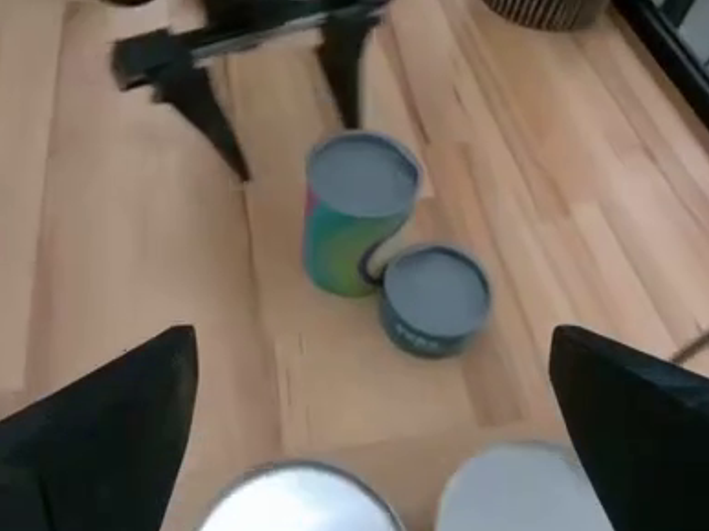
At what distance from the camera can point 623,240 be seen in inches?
17.03

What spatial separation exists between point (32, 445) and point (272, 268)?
0.326m

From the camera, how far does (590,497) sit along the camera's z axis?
0.193m

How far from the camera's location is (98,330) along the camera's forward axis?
0.350m

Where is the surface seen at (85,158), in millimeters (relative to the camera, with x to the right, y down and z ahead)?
(-196, -78, 419)

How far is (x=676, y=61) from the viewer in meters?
0.536

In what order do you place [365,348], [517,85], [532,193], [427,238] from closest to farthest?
[365,348] < [427,238] < [532,193] < [517,85]

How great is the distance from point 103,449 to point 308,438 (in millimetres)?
271

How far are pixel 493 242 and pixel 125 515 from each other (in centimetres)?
36.9

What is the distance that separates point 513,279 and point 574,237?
0.208ft

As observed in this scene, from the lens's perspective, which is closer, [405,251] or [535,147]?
[405,251]

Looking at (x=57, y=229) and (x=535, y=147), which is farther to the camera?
(x=535, y=147)

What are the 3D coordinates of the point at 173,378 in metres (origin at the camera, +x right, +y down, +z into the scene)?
(-0.027, 0.017, 0.089)

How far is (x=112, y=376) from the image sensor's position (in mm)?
81

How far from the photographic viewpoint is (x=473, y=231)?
0.423 metres

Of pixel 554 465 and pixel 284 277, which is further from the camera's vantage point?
pixel 284 277

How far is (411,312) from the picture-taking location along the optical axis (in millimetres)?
346

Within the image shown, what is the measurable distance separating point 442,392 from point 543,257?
12.9 cm

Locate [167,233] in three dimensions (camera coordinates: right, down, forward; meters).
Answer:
(-0.126, -0.022, 0.393)

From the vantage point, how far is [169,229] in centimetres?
39.4

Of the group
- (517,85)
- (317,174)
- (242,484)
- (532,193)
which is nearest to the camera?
(242,484)

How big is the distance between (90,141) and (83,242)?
0.302ft

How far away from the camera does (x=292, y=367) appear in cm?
35.1
